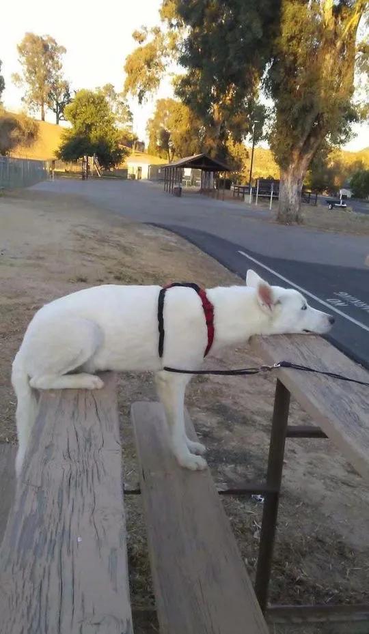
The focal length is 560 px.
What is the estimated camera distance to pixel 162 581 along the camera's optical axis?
2.31 metres

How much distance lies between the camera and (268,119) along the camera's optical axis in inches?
964

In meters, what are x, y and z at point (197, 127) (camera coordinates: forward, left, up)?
(56.84, -1.28, 19.24)

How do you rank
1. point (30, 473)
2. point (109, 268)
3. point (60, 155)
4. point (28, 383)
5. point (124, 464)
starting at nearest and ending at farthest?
1. point (30, 473)
2. point (28, 383)
3. point (124, 464)
4. point (109, 268)
5. point (60, 155)

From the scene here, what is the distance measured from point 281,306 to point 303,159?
22.8 meters

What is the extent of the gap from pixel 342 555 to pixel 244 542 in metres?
0.62

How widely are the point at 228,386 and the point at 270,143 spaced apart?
20.5 m

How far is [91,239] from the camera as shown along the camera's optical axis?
48.0 feet

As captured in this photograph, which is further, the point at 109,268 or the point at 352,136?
the point at 352,136

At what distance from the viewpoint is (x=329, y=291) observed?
11414mm

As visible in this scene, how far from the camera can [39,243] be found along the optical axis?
13000 mm

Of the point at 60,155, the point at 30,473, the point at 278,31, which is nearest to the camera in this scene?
the point at 30,473

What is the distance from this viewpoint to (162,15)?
38469 mm

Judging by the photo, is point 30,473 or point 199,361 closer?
point 30,473

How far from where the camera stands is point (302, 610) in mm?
3100

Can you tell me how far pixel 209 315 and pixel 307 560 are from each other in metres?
1.75

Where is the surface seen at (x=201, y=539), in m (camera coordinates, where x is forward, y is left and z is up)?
(2.54, -0.08, -1.01)

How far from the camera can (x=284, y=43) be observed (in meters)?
21.7

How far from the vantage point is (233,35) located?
74.5 feet

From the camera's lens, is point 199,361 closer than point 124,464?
Yes

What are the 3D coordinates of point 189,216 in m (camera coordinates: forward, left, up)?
(26.28, -0.24, 4.70)

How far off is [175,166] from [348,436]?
1695 inches

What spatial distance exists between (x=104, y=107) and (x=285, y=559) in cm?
7580
